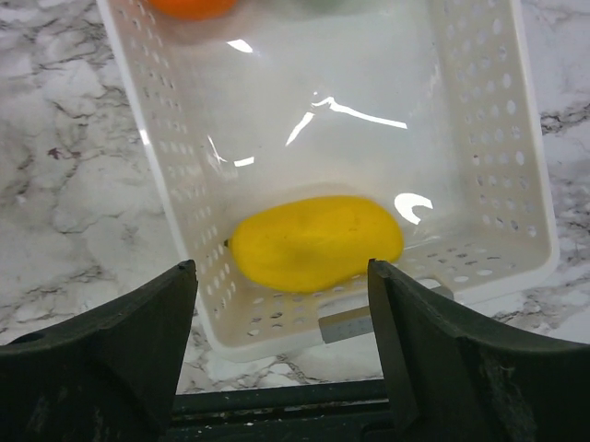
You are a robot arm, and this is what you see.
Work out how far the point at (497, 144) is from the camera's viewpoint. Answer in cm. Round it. About 23 cm.
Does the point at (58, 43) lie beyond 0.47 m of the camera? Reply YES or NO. NO
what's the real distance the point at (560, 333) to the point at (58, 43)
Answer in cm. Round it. Roughly 46 cm in a straight line.
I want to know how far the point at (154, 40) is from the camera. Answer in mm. It's about 230 mm away.
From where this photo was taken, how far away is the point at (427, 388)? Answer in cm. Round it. I'd say 8 cm.
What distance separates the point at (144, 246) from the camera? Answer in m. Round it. Its depth is about 0.29 m.
